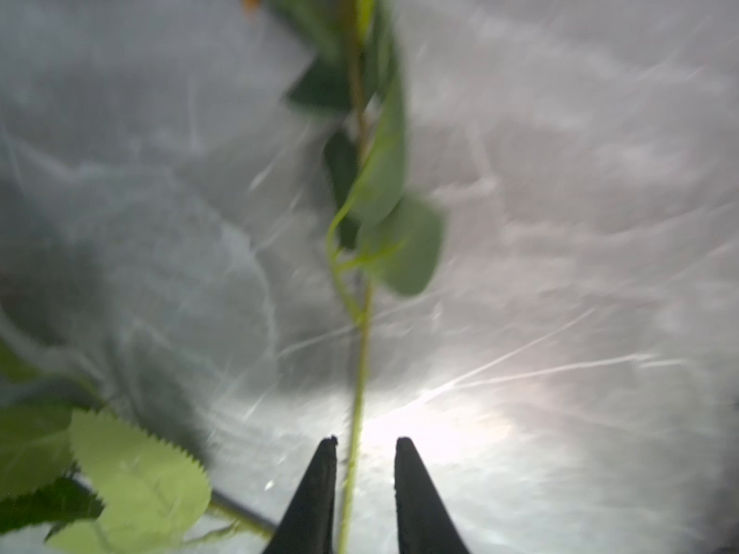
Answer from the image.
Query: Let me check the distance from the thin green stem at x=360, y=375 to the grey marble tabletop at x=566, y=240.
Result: 0.097 metres
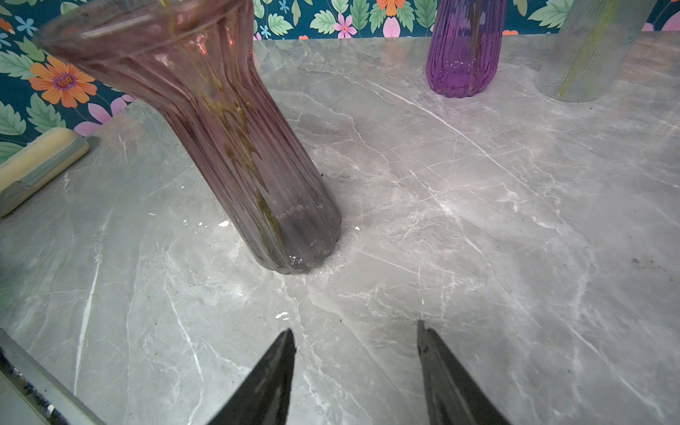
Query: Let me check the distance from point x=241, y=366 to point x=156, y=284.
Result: 0.150 metres
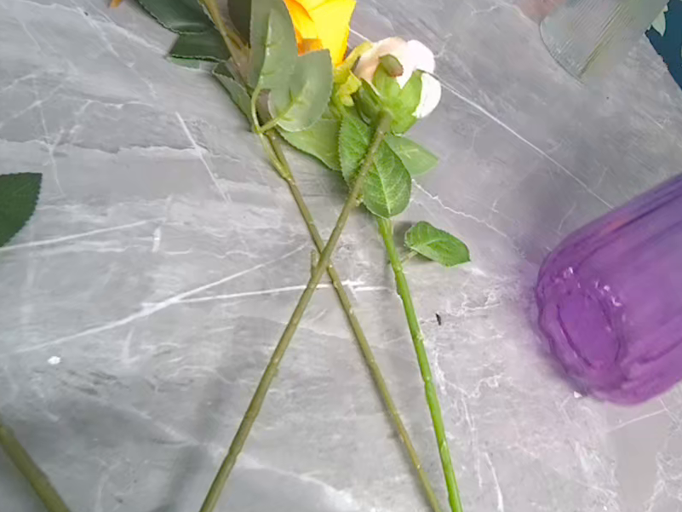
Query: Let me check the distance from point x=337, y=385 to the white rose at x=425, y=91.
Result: 0.175 metres
